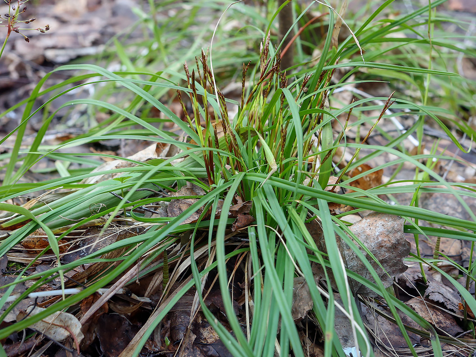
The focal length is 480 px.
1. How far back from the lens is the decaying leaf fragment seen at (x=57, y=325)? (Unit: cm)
25.8 centimeters.
